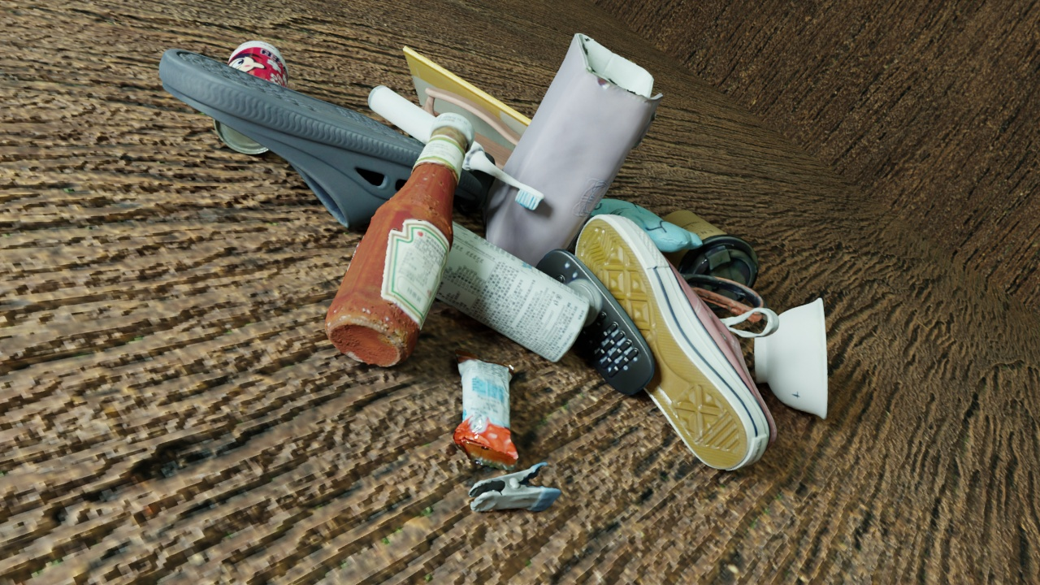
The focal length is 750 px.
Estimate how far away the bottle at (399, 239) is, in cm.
51.2
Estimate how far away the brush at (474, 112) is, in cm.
78.4
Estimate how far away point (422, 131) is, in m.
0.649
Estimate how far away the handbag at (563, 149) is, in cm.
68.1
